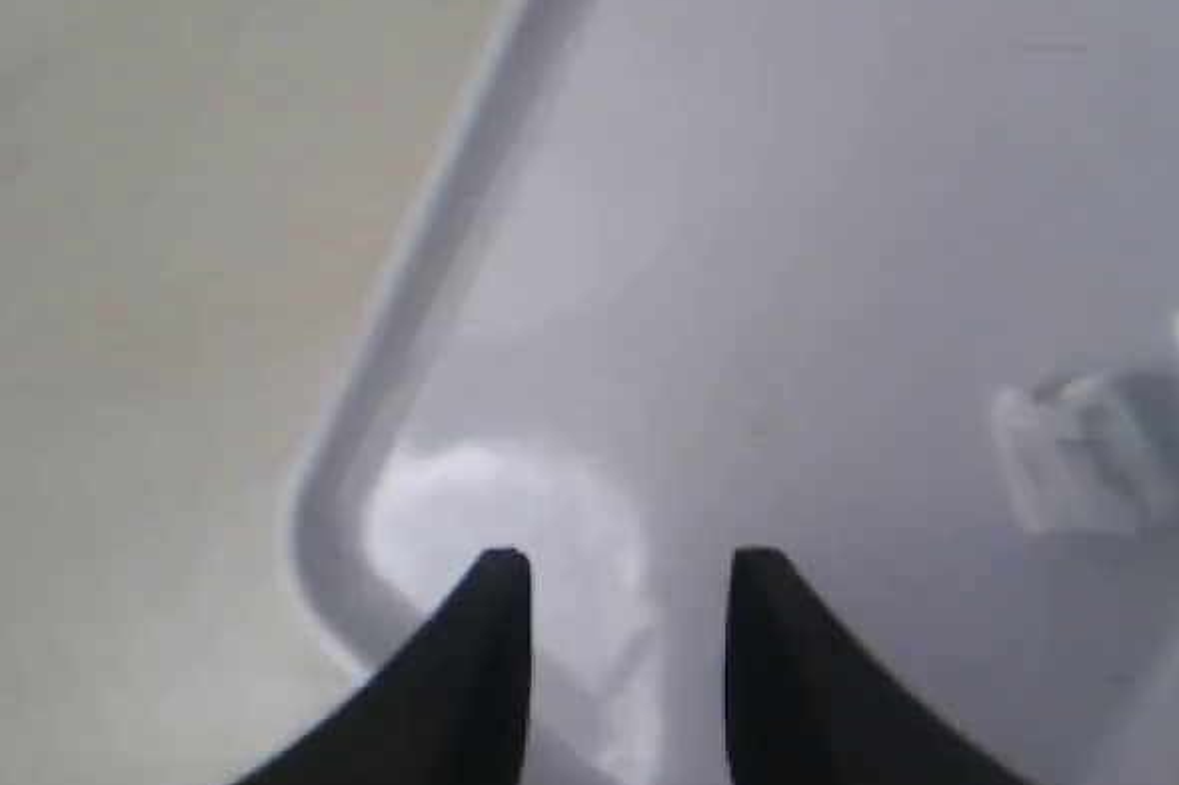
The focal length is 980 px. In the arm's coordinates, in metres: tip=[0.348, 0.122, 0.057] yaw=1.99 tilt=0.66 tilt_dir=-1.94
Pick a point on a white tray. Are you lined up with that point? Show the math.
White tray: at (784, 190)
Going straight down, the gripper lands at: (817, 561)
Offset right in the picture ≈ -0.008 m
Offset up in the picture ≈ 0.074 m
Picture right, in the arm's axes = (cos(yaw), sin(yaw)) = (cos(1.99), sin(1.99)) = (-0.407, 0.913)
Picture up, in the arm's axes = (-sin(yaw), cos(yaw)) = (-0.913, -0.407)
Move = offset right × picture right + offset up × picture up = -0.008 × (-0.407, 0.913) + 0.074 × (-0.913, -0.407) = (-0.064, -0.037) m
Goal = tip + move = (0.348, 0.122) + (-0.064, -0.037) = (0.284, 0.085) m
Distance to move = √((-0.064)² + (-0.037)²) = 0.074 m
Lined up (within 0.02 m)? 0.074 ≥ 0.02, so no
